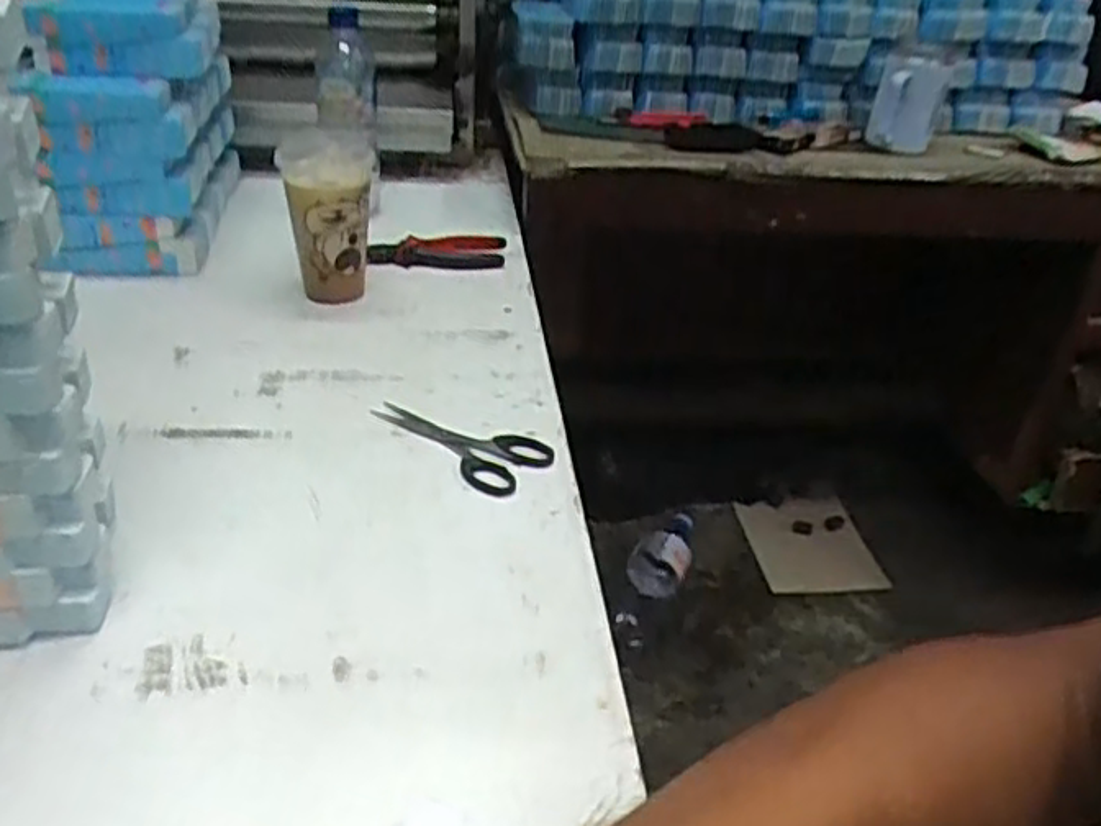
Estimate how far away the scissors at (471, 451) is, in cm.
73.8
